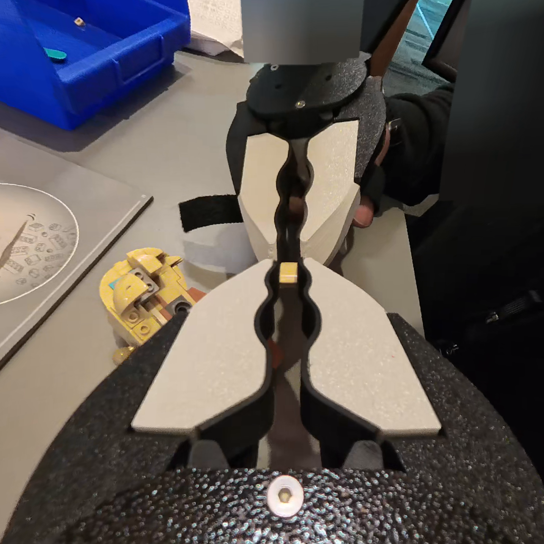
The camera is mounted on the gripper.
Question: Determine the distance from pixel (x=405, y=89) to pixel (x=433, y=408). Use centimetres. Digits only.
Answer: 313.6

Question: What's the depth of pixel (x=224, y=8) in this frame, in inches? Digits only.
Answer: 17.1

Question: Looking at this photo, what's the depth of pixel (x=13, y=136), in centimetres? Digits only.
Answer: 28.1

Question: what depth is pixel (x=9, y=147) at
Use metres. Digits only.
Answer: 0.267

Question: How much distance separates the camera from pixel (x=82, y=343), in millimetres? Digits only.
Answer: 193

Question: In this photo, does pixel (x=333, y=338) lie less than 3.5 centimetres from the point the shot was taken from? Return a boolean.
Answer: false

